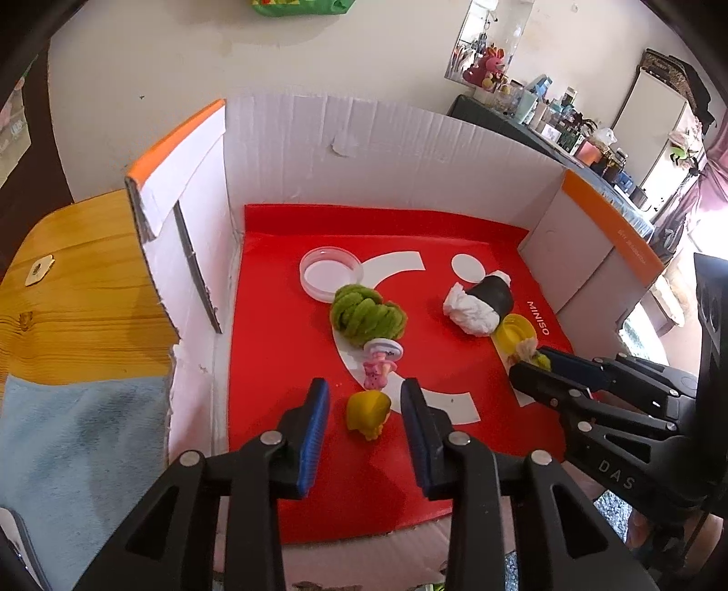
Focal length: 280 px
| the small yellow toy at (368,413) depth from viewpoint (cm) | 12 |
| line length the red MINISO mat at (282,363) to the white cardboard box at (386,145) (cm) | 15 |
| camera proximity the pink figurine at (381,363) vs the white cardboard box at (386,145) | pink figurine |
| the small yellow toy at (368,413) measured width (cm) | 2 |
